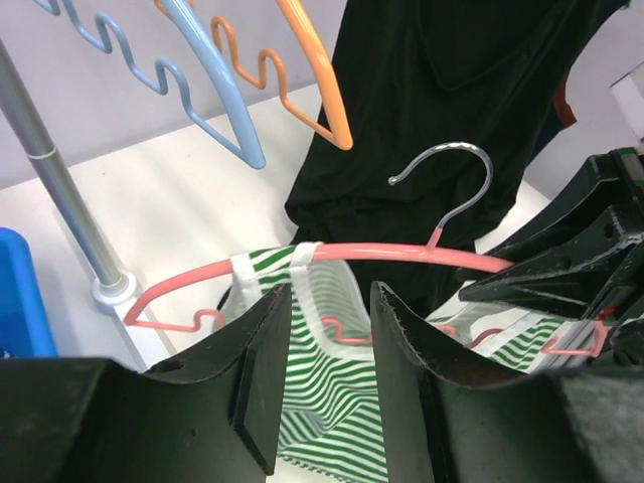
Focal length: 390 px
So how far away from us is point 126,296 in this picture?
Answer:
0.504 m
Which is the more distant of point 475,273 and point 40,218?
Answer:
point 40,218
Estimate how far from the lens point 137,223 is.
Answer:
0.606 m
I need to know which is nearer the camera, point 267,366 or point 107,58.
Answer:
point 267,366
Could you estimate how far point 245,93 is from the camera?
Answer:
0.798 m
How far is it from point 137,223 over to point 107,58?
Answer:
0.252 m
